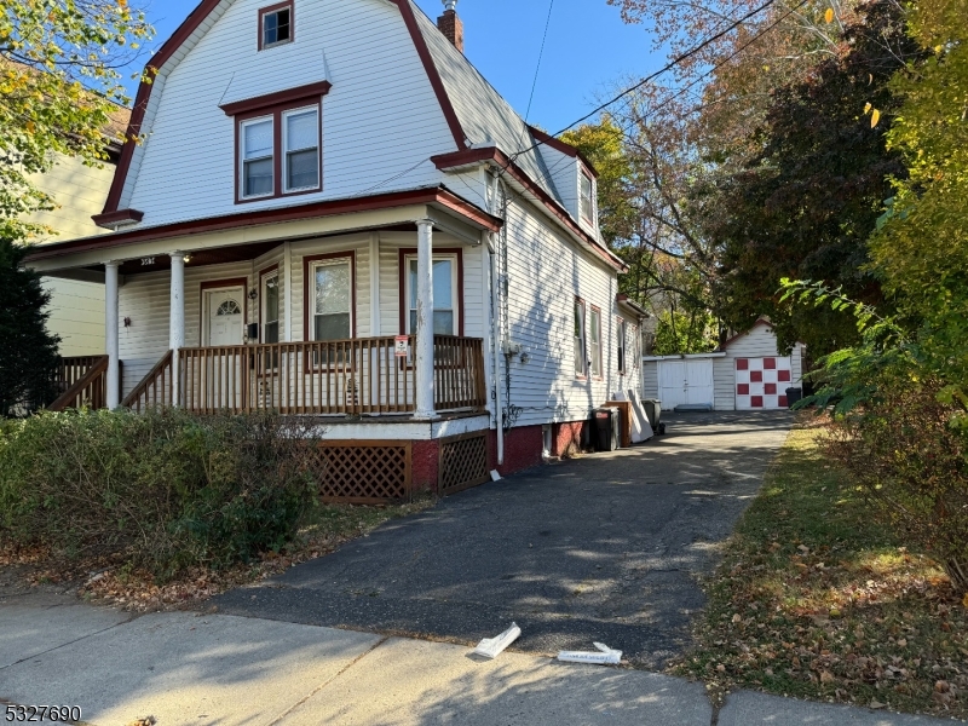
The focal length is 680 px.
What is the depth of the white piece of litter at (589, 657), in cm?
395.9
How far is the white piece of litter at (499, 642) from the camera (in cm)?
418.8
